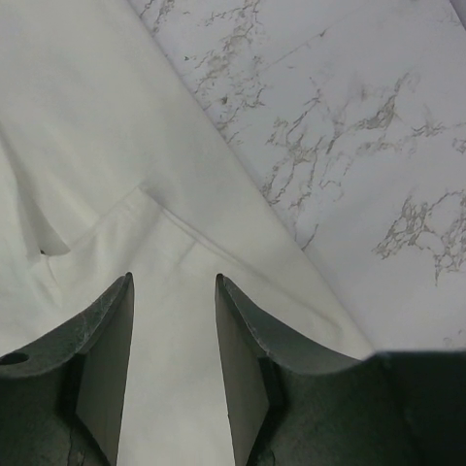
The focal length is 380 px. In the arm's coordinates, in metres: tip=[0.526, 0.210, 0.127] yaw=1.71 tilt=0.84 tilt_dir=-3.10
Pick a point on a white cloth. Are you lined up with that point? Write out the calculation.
White cloth: at (35, 125)
Going straight down, the gripper lands at: (156, 259)
Offset right in the picture ≈ -0.079 m
Offset up in the picture ≈ 0.088 m
Picture right, in the arm's axes = (cos(yaw), sin(yaw)) = (cos(1.71), sin(1.71)) = (-0.139, 0.990)
Picture up, in the arm's axes = (-sin(yaw), cos(yaw)) = (-0.990, -0.139)
Move = offset right × picture right + offset up × picture up = -0.079 × (-0.139, 0.990) + 0.088 × (-0.990, -0.139) = (-0.076, -0.090) m
Target = tip + move = (0.526, 0.210) + (-0.076, -0.090) = (0.450, 0.120) m
Length of the move = √((-0.076)² + (-0.090)²) = 0.118 m
Lined up (within 0.02 m)? 0.118 ≥ 0.02, so no
